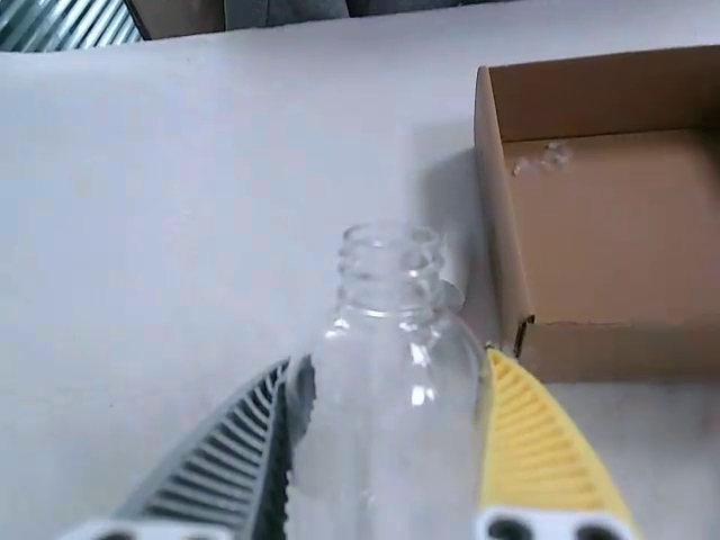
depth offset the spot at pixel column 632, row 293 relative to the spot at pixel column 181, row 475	0.132 m
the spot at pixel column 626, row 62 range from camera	0.269 m
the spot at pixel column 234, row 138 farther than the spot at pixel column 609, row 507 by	0.243 m
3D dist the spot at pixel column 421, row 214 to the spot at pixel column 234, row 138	0.144 m
